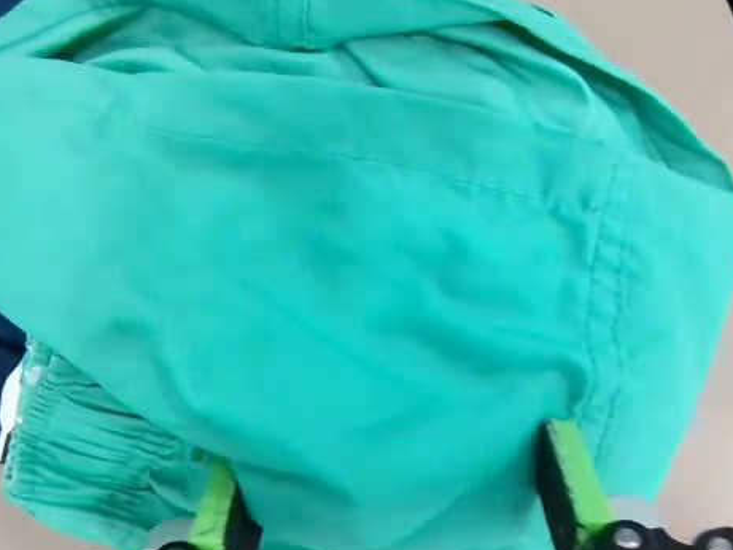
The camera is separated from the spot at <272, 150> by 12cm.
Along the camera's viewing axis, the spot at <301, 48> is 14cm out.
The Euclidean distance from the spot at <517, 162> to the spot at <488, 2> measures 5cm.
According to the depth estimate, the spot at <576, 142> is 12cm from the camera.
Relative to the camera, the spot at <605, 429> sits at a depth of 13cm.
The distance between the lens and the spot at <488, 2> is 13cm.
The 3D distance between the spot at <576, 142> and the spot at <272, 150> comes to 7cm.
